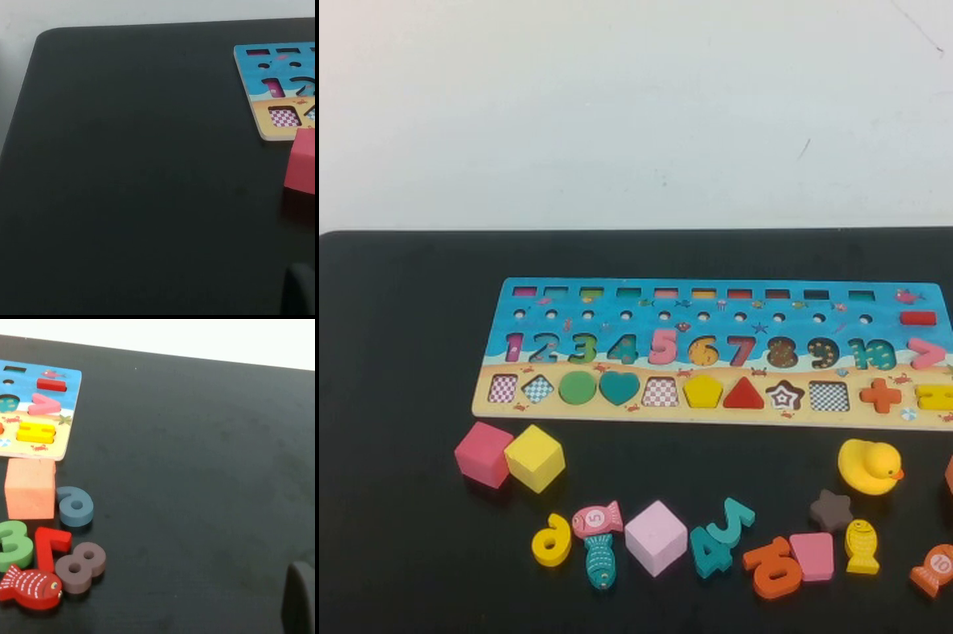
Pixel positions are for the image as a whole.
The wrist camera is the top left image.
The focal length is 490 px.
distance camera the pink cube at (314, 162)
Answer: Measured from the camera, the pink cube at (314, 162) is 389 millimetres away.
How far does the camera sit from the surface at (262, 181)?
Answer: In this image, the depth of the surface at (262, 181) is roughly 415 millimetres.
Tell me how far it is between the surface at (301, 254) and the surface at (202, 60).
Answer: Between the surface at (301, 254) and the surface at (202, 60), the distance is 304 millimetres.
